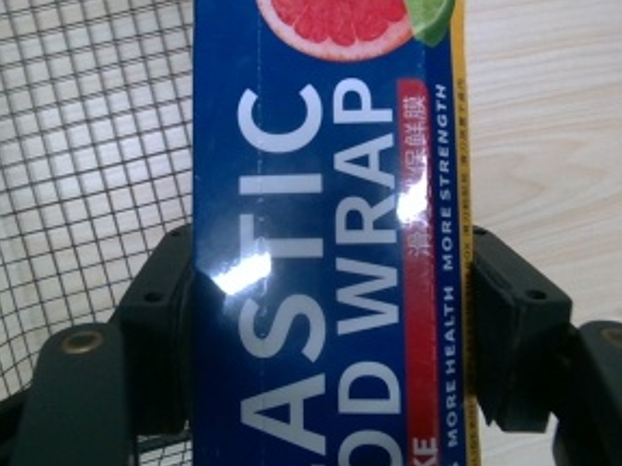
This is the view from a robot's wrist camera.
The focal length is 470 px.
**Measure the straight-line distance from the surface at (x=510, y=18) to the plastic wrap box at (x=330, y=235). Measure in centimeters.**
roughly 26.6 cm

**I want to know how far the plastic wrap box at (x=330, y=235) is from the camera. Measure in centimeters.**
roughly 7.5 cm

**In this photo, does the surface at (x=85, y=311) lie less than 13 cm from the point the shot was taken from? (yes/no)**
no

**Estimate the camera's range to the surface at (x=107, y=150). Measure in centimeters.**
roughly 25.2 cm

